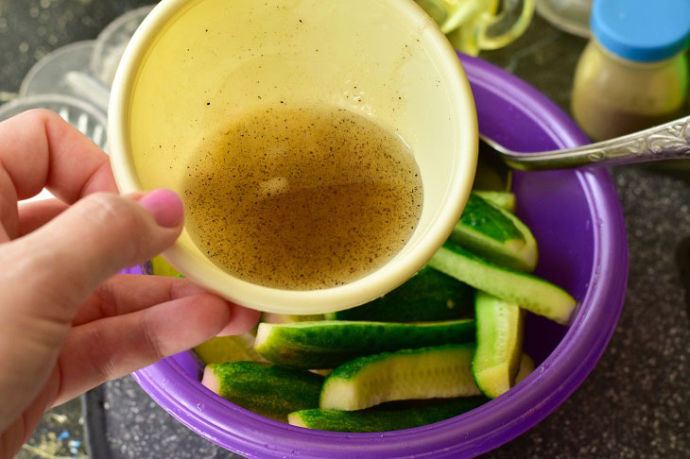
The brown liquid marinade has a width of 0.065 m.
The brown liquid marinade at pixel x=301, y=196 and the sliced cucumber at pixel x=351, y=340 are 0.056 m apart.
Based on the photo, the length of the sliced cucumber at pixel x=351, y=340 is estimated at 0.081 m.
